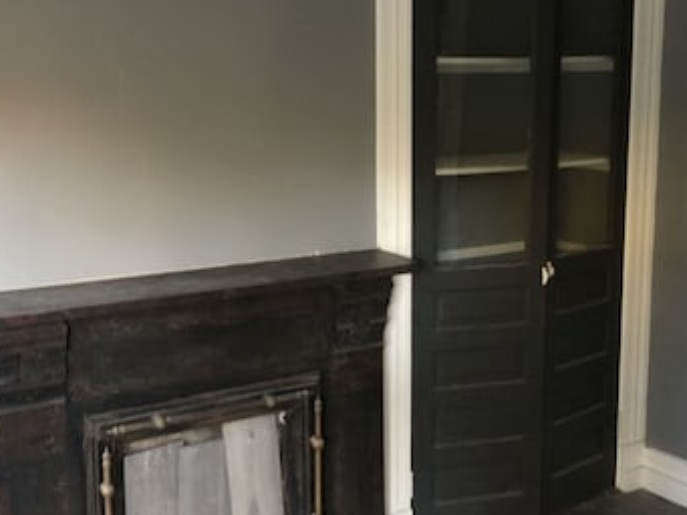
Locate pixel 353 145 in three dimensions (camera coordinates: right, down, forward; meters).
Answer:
(0.03, -0.32, 3.01)

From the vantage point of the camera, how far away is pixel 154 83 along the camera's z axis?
266cm

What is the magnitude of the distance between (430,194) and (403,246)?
19 cm

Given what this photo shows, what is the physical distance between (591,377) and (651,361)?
0.31 m

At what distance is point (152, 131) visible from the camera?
8.78ft

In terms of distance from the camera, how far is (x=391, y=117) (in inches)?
120

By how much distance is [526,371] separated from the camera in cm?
341

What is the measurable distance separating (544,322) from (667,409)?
28.6 inches

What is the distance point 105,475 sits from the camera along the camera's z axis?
2606mm

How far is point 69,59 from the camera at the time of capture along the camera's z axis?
2543 mm

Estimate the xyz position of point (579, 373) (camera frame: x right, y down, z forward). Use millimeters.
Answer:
(825, 405, 3604)

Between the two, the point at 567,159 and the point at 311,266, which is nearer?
the point at 311,266

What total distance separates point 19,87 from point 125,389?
772 mm

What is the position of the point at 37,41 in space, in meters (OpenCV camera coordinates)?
(-0.72, -0.51, 2.50)

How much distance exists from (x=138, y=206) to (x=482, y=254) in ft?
3.84

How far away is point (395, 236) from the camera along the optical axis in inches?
123

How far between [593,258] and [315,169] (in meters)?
1.15

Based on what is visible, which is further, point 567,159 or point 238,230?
point 567,159

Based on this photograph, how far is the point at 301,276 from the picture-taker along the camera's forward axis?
108 inches

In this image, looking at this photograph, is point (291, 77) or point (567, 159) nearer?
point (291, 77)

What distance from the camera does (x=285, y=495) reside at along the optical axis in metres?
2.91
